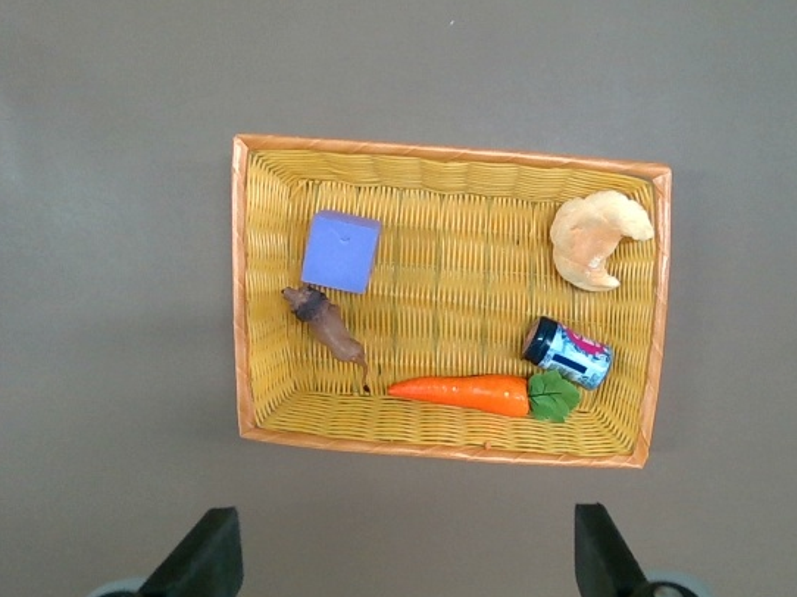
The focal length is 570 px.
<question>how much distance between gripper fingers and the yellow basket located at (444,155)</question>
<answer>389 millimeters</answer>
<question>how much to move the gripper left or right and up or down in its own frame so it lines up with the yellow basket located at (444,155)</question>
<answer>right 12 millimeters and up 153 millimeters</answer>
